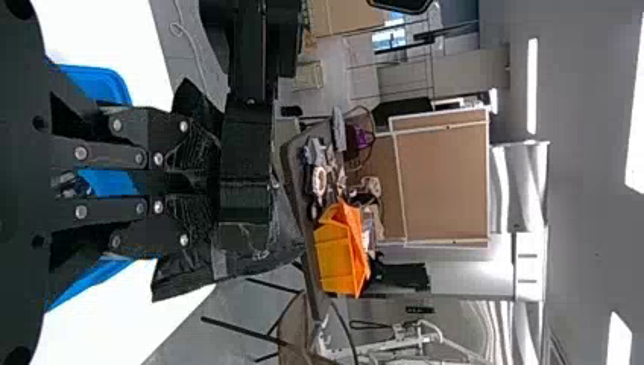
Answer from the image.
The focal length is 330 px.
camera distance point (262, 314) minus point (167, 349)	84 cm
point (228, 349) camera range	201 cm
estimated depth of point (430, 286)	492 cm
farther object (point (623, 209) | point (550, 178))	point (550, 178)
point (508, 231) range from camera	429 cm
